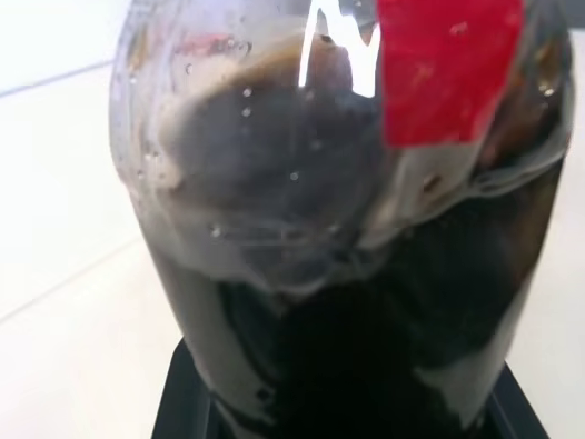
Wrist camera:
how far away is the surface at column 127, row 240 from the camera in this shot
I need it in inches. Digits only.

9.7

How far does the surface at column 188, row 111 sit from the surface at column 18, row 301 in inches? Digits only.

5.6

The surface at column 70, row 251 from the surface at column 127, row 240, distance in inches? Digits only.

1.2

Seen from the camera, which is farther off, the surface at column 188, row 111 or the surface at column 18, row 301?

surface at column 18, row 301

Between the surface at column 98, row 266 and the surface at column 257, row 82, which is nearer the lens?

surface at column 257, row 82

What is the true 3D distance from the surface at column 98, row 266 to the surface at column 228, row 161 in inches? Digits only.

5.3

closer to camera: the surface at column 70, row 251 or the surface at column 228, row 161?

surface at column 228, row 161

